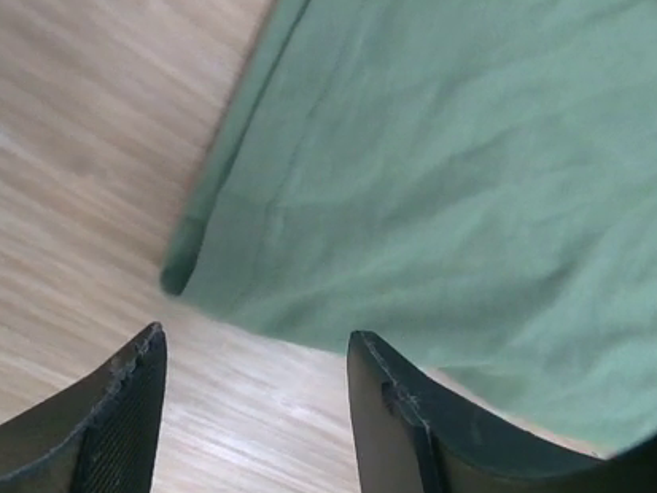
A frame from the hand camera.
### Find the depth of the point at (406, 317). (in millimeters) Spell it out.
Two hundred nine millimetres.

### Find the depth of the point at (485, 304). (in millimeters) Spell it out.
Two hundred twenty-one millimetres.

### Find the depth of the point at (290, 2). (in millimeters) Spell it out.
One hundred seventy-seven millimetres.

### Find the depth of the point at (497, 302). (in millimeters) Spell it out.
Two hundred twenty-three millimetres.

